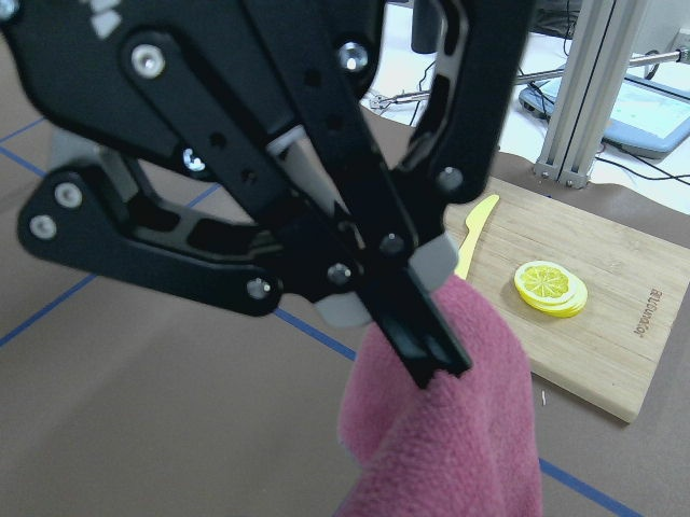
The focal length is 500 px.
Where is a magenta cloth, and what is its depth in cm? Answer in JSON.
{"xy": [446, 449], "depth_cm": 14.1}
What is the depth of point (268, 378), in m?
0.485
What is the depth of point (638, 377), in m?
0.452
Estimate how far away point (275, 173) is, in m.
0.106
